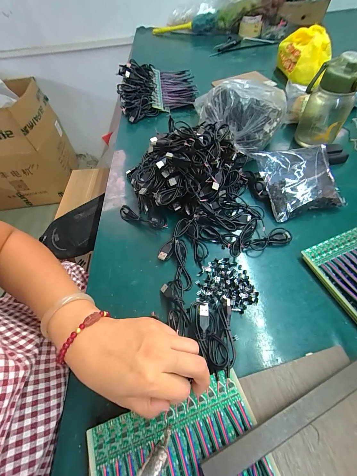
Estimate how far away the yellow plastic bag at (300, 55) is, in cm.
65.6
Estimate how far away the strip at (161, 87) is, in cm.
66.5
